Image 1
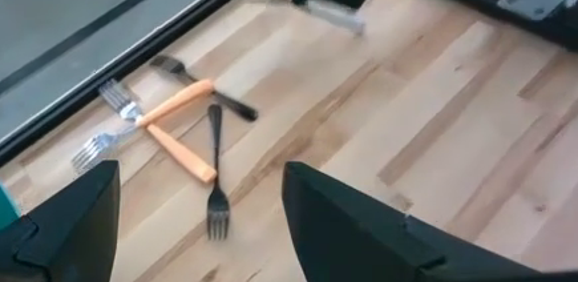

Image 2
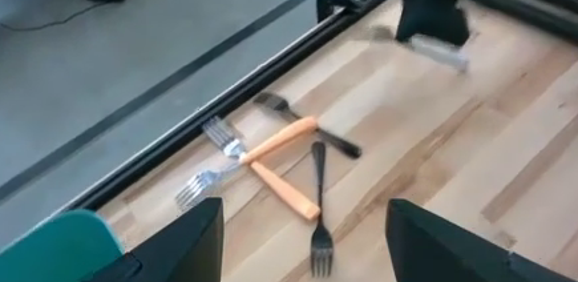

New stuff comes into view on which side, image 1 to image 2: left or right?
left
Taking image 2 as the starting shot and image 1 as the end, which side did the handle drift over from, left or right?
right
